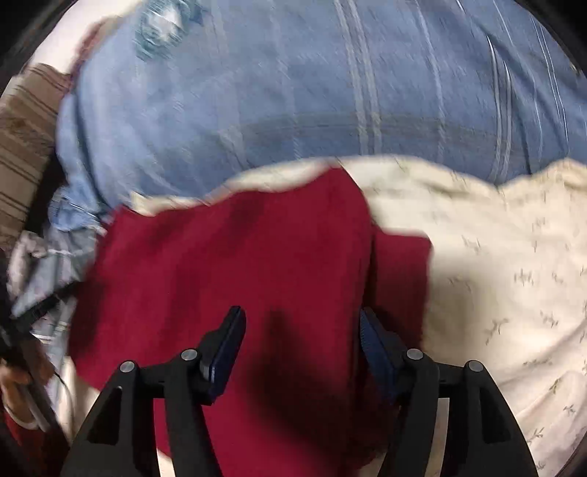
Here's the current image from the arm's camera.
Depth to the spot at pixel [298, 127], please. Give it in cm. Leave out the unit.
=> 22
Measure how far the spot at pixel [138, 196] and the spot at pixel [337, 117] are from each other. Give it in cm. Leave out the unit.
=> 36
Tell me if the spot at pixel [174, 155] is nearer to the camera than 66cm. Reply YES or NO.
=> YES.
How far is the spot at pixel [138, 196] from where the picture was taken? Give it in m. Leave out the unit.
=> 0.33
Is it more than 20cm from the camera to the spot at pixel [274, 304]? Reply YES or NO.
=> NO.
